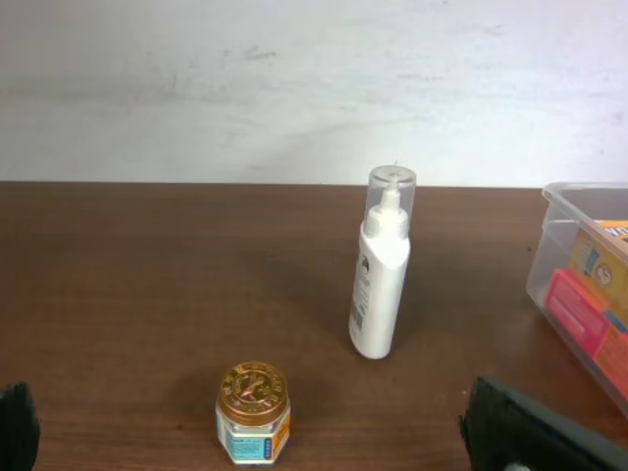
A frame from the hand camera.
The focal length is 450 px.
Q: Does the white pump bottle have a width larger than 2 cm?
(A) No (B) Yes
A: B
Q: To pick up the small gold-lidded jar, how wide is it across?
(A) 6.2 cm (B) 9.2 cm (C) 4.2 cm
A: C
Q: Along its longest axis, how long is the white pump bottle?
(A) 14.5 cm (B) 9.3 cm
A: A
Q: From where the camera stands, is the white pump bottle or the small gold-lidded jar closer?
(A) the white pump bottle (B) the small gold-lidded jar
A: B
Q: Depth of the bin from the viewer?
(A) 35.6 cm (B) 65.7 cm (C) 121.3 cm (D) 223.8 cm
A: A
